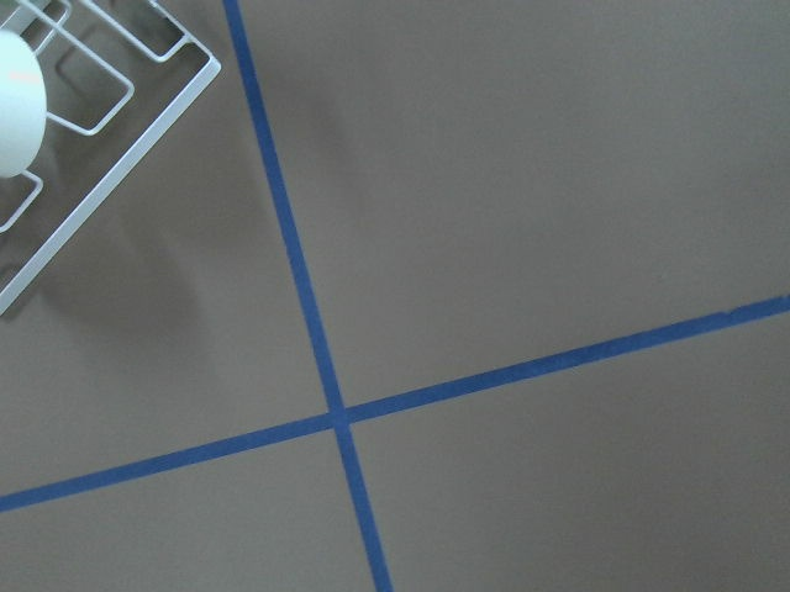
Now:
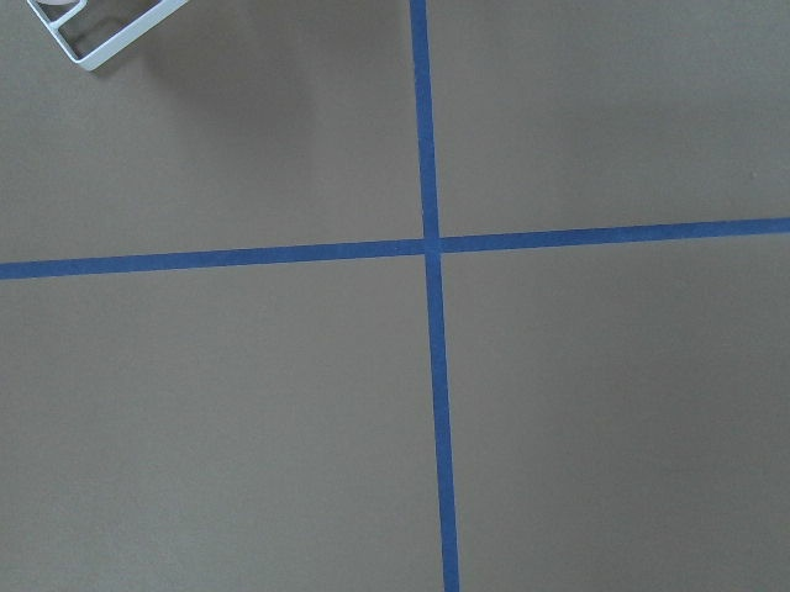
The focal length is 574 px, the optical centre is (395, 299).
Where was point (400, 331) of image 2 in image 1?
[324, 513]
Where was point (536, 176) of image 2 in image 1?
[430, 327]
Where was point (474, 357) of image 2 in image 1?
[406, 527]
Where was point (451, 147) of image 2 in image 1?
[338, 315]
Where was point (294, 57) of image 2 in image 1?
[174, 262]
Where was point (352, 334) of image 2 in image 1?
[276, 525]
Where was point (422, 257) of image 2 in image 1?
[332, 431]
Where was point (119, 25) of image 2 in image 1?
[16, 269]
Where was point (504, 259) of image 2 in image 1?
[415, 418]
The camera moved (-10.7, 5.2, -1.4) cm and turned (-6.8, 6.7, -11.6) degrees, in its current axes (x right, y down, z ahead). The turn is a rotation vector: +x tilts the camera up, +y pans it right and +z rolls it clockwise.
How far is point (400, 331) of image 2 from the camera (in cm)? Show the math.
Same point in image 1: (324, 513)
Lens distortion: small
Corrected for the turn = (324, 513) rotated by (6.8, -6.7, 11.6) degrees = (224, 418)
Disparity in x = 224 - 400 = -176 px
Pixels from centre = 224 - 395 = -171 px
Depth = (focal length * move right - pixels from centre * move ahead) / disparity = (574 * (-10.7) - (-171) * (-1.4)) / (-176) = (-6141.8 - 239.4) / (-176) = -6381.2 / (-176) = 36.3 cm
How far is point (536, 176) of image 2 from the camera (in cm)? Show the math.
Same point in image 1: (430, 327)
Lens distortion: small
Corrected for the turn = (430, 327) rotated by (6.8, -6.7, 11.6) degrees = (364, 259)
Disparity in x = 364 - 536 = -172 px
Pixels from centre = 364 - 395 = -31 px
Depth = (focal length * move right - pixels from centre * move ahead) / disparity = (574 * (-10.7) - (-31) * (-1.4)) / (-172) = (-6141.8 - 43.4) / (-172) = -6185.2 / (-172) = 36.0 cm
